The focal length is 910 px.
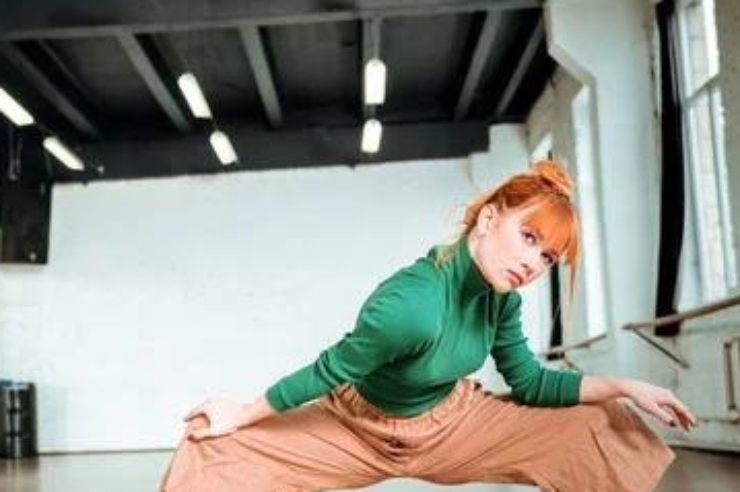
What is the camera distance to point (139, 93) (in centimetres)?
994

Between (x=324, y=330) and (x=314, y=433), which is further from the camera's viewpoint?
(x=324, y=330)

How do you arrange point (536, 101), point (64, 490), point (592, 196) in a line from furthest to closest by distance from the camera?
point (536, 101) → point (592, 196) → point (64, 490)

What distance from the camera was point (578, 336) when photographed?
941 centimetres

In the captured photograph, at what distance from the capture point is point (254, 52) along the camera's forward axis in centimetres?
827

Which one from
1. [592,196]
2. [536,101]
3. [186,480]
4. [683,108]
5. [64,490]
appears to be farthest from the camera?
[536,101]

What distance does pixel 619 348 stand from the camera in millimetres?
6951

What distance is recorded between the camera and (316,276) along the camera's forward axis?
36.8 ft

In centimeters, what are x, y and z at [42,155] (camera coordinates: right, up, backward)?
(-406, 112, -1107)

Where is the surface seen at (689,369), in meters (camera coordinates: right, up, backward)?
(2.21, -0.86, -6.42)

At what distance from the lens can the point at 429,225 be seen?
1139cm

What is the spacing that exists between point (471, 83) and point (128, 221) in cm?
461

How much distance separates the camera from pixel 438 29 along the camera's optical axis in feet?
28.5

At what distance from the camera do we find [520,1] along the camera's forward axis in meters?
7.02

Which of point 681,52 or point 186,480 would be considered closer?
point 186,480

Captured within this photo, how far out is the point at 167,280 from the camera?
36.6 feet

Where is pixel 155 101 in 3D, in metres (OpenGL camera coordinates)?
(-2.44, 1.64, -10.29)

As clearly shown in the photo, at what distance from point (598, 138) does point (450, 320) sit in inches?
223

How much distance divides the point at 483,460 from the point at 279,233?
31.3 ft

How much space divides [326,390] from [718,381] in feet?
16.1

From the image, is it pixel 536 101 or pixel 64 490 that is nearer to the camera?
pixel 64 490

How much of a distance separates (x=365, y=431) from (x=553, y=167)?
0.64 meters

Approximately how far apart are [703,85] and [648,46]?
77cm
